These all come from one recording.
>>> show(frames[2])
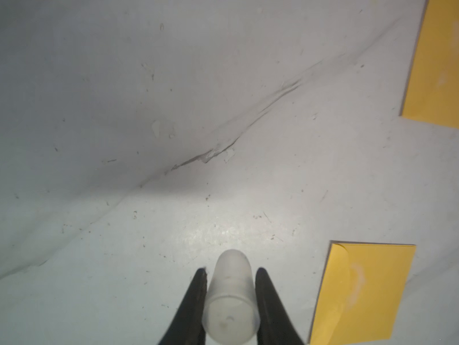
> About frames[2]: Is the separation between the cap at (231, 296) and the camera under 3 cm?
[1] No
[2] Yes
1
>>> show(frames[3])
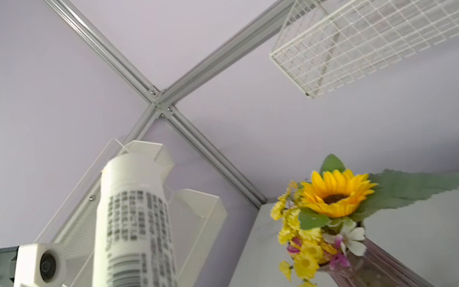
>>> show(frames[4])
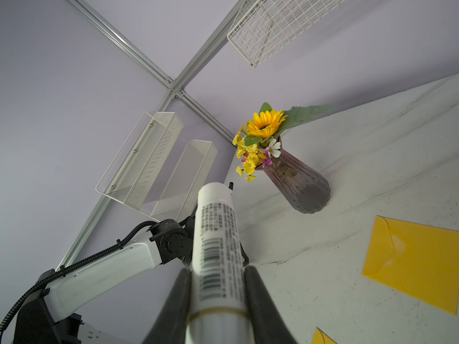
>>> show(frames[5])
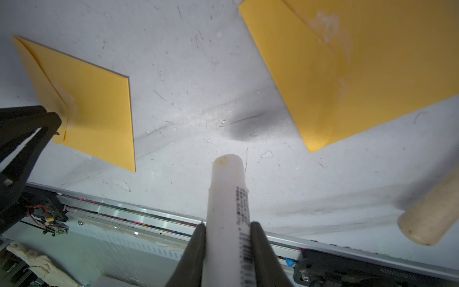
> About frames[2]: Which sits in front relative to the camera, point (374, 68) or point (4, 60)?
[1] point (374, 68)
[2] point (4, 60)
2
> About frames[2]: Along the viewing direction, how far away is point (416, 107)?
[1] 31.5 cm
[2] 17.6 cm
2
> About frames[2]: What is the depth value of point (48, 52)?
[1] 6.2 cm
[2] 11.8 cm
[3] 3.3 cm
2
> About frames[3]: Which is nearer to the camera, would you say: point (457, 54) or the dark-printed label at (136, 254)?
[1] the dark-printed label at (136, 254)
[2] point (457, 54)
1
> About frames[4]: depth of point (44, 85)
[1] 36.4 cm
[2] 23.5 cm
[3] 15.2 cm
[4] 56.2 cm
4
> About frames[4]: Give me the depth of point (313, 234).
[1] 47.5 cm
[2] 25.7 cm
1
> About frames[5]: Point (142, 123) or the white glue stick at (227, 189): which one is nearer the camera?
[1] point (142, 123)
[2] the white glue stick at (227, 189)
2
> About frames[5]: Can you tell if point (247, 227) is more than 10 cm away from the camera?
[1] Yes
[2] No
2
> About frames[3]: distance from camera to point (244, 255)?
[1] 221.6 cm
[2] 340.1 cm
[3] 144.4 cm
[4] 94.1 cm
4
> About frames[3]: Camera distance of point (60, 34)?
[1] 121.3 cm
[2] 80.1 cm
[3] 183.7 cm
2
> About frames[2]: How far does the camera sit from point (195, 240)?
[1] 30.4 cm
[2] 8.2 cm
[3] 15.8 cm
3
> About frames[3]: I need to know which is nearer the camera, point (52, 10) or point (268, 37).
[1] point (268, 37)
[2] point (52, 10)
1
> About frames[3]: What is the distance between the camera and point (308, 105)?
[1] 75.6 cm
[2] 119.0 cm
1
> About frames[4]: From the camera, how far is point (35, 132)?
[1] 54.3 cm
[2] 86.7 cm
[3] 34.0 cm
1
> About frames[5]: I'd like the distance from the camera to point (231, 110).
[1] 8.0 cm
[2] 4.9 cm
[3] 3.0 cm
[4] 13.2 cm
4
